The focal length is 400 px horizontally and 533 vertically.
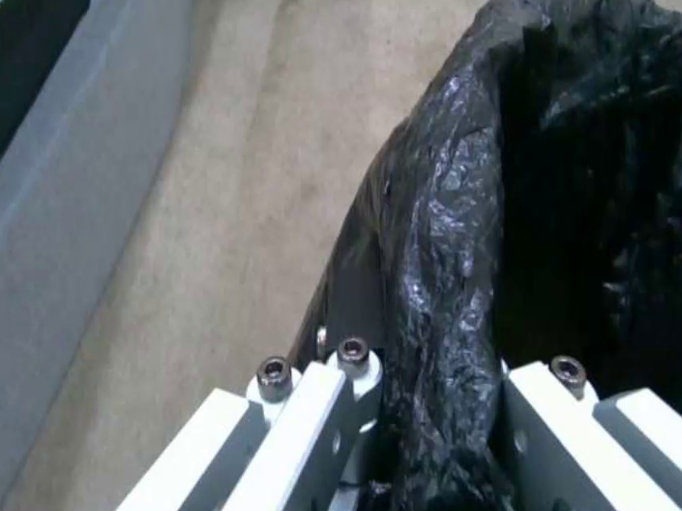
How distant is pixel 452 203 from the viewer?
0.339 ft

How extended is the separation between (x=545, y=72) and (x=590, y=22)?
0.021 meters

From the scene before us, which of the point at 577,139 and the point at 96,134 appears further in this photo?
the point at 96,134

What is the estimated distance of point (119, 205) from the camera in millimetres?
543

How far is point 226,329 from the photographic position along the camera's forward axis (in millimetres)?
514

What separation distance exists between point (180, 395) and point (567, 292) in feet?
1.411

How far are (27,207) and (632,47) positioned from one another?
489mm

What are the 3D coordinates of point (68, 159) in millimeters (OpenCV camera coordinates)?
(-296, -79, 441)

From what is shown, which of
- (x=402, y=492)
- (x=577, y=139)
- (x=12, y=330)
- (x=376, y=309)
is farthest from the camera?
(x=12, y=330)

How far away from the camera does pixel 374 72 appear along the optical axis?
72.4cm

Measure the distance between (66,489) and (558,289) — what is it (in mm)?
507

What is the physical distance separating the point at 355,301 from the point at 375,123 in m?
0.579

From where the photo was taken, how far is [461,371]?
88mm

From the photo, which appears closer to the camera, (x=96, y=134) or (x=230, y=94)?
(x=96, y=134)

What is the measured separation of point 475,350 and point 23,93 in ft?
1.592

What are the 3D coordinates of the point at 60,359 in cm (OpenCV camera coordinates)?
(-32.8, 9.2, 47.6)

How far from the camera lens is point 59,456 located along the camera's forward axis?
0.455 meters

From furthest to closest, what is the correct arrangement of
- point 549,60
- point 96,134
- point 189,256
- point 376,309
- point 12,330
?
point 189,256
point 96,134
point 12,330
point 549,60
point 376,309

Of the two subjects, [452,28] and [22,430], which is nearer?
[22,430]

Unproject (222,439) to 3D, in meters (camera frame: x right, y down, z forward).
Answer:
(-0.024, 0.029, 0.083)

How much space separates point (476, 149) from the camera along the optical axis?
10.9 centimetres

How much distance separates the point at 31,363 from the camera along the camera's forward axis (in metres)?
0.433

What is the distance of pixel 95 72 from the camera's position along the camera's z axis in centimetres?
47.2
